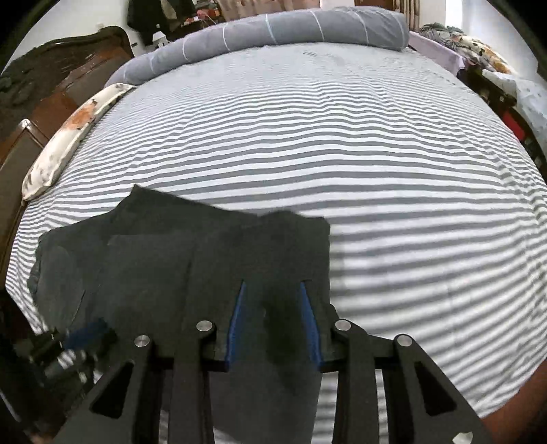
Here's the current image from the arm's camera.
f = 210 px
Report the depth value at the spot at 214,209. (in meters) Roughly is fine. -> 0.21
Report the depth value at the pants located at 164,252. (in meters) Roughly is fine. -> 0.18
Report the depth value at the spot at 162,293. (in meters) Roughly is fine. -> 0.17
